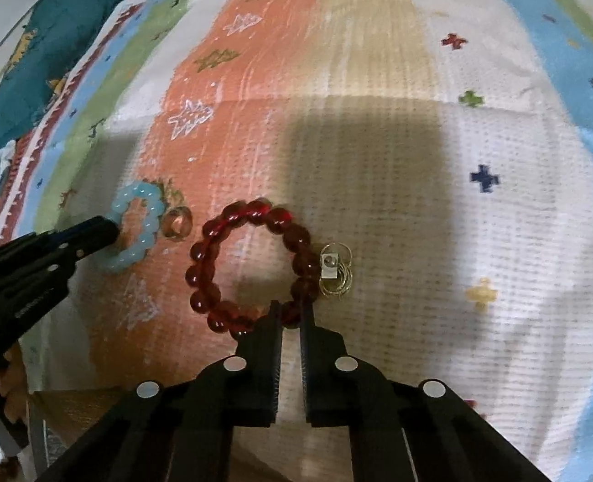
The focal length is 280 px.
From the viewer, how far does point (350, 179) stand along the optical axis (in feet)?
0.45

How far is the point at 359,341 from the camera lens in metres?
0.12

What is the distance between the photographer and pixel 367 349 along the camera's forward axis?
0.375 feet

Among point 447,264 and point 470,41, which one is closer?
point 447,264

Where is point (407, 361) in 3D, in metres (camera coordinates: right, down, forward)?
(0.048, 0.052, 0.108)

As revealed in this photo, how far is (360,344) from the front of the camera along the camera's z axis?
116mm

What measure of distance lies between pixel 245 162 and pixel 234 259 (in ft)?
0.19

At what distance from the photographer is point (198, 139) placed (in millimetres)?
175

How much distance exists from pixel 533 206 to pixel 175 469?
0.17m

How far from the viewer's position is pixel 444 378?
100mm

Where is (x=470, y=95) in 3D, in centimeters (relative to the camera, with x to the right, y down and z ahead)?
(10.6, -8.9, 13.0)

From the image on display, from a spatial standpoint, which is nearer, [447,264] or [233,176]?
[447,264]

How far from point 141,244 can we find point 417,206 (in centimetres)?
16.5

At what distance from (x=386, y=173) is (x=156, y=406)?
0.14 meters

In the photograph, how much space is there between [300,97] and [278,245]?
0.10 metres

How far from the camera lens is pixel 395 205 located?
0.420 ft

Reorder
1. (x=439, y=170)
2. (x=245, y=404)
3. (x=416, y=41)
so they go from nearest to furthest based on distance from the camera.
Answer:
(x=245, y=404)
(x=439, y=170)
(x=416, y=41)

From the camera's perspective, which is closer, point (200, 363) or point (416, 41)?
point (200, 363)

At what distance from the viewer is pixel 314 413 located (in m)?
0.07

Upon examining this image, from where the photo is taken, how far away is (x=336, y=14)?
183 mm

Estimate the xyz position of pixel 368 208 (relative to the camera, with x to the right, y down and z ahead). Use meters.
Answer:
(0.034, -0.015, 0.131)

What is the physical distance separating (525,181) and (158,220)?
0.22 m

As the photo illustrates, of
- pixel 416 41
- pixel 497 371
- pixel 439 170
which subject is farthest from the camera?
pixel 416 41
